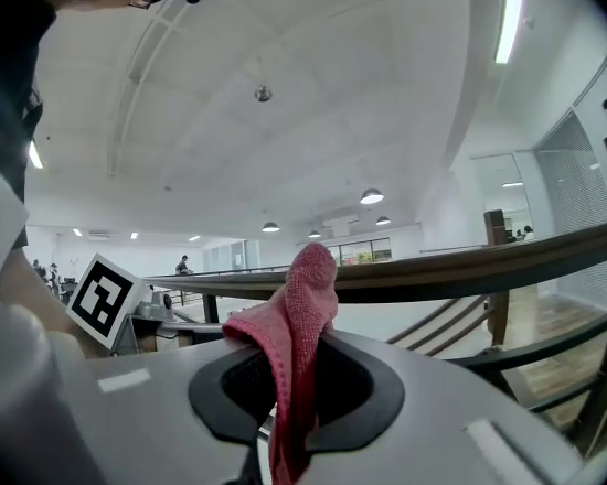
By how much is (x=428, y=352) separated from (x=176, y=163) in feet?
16.16

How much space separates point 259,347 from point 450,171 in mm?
3024

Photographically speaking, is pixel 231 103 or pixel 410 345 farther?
pixel 231 103

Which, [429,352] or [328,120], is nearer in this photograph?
[429,352]

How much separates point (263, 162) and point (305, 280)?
3.85 metres

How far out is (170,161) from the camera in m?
2.69

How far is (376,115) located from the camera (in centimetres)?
244.2

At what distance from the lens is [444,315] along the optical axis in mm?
1121

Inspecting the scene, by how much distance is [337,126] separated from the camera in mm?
2721

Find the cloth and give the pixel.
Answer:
(296, 325)

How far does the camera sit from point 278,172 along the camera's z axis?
12.342 ft

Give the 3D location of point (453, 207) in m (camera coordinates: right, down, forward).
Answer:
(2.459, -0.594, 2.173)

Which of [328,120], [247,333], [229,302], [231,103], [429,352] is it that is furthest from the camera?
[229,302]

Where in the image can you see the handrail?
(482,273)

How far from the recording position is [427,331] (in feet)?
3.86

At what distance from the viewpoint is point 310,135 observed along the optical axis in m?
2.89

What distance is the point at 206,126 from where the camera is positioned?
2.28 metres

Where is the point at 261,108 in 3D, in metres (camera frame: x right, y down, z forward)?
(-0.676, -2.157, 2.224)

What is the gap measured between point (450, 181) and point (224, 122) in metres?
3.79
